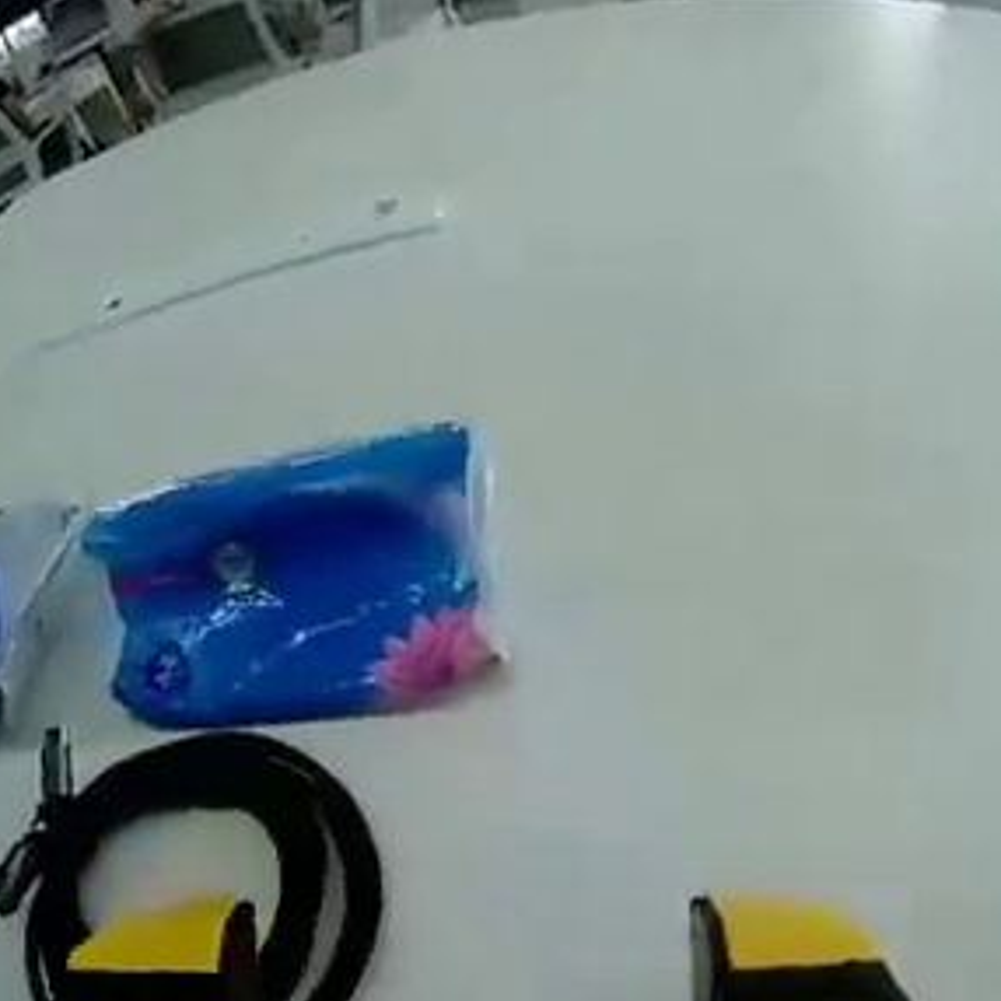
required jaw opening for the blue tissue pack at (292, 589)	0.08 metres
